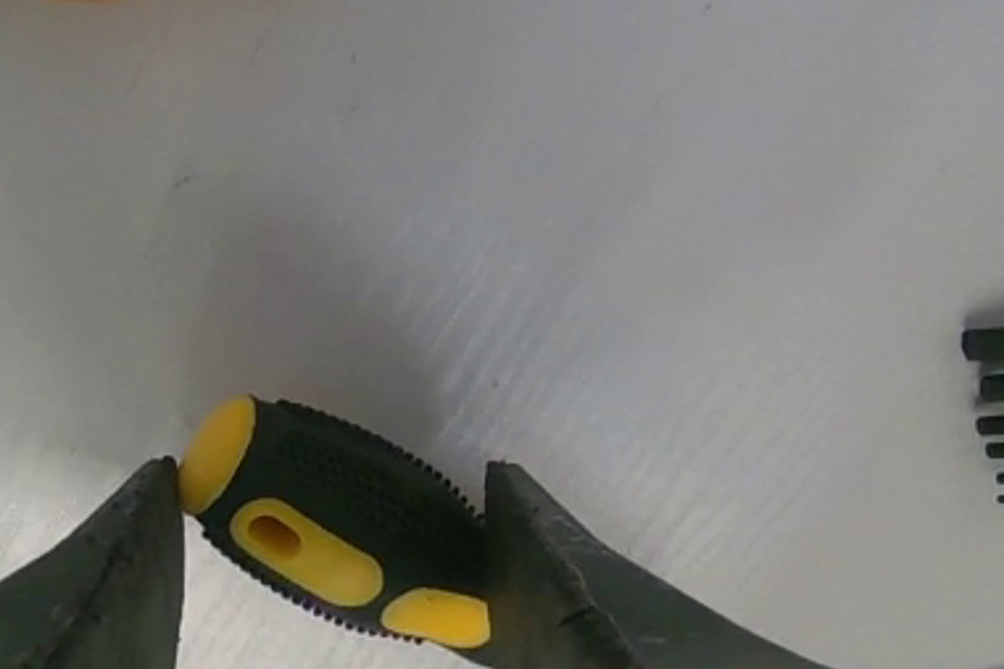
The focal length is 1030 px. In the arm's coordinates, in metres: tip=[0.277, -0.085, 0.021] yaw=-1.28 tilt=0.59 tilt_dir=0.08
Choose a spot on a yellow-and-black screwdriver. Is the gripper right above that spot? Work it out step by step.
Yellow-and-black screwdriver: pixel (338, 520)
Going straight down, the gripper lands at: (335, 493)
Gap right in the picture ≈ -0.002 m
Gap up in the picture ≈ 0.002 m
Picture right, in the arm's axes = (cos(yaw), sin(yaw)) = (cos(-1.28), sin(-1.28)) = (0.287, -0.958)
Picture up, in the arm's axes = (-sin(yaw), cos(yaw)) = (0.958, 0.287)
Move = gap right × picture right + gap up × picture up = -0.002 × (0.287, -0.958) + 0.002 × (0.958, 0.287) = (0.001, 0.002) m
Target = tip + move = (0.277, -0.085) + (0.001, 0.002) = (0.278, -0.083) m
Distance to move = √(0.001² + 0.002²) = 0.002 m
Lined up (within 0.02 m)? 0.002 < 0.02, so yes
